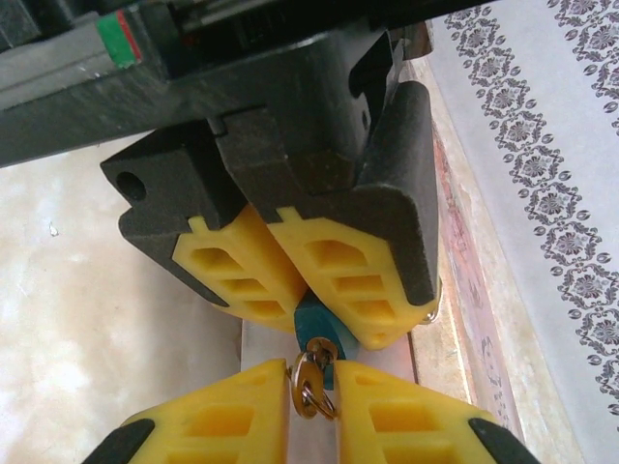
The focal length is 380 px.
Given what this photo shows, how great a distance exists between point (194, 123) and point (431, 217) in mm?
45

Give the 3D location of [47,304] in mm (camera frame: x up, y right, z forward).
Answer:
(-31, -118, 169)

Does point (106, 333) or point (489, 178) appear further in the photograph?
point (489, 178)

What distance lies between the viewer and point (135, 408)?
0.577ft

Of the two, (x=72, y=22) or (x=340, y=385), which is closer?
(x=72, y=22)

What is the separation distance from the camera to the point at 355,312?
0.089 meters

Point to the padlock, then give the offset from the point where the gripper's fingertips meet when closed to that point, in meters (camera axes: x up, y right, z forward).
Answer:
(317, 333), offset (0.011, 0.001, -0.001)

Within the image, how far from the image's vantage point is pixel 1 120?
0.061 m

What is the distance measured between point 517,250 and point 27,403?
58.6 cm

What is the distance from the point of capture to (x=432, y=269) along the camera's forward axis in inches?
2.85

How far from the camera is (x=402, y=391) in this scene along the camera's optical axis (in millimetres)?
73

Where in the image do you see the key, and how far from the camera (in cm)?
[309,380], 8.7 cm

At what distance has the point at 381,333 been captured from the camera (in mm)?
97

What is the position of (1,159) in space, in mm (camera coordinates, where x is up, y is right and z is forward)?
(14, -55, 67)

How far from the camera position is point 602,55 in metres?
0.494

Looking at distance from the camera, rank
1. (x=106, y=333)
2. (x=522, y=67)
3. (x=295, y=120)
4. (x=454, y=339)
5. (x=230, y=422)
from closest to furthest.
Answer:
(x=295, y=120) → (x=230, y=422) → (x=454, y=339) → (x=106, y=333) → (x=522, y=67)

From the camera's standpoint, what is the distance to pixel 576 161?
51.0 centimetres

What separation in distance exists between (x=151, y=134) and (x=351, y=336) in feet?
0.216

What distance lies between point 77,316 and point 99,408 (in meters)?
0.042
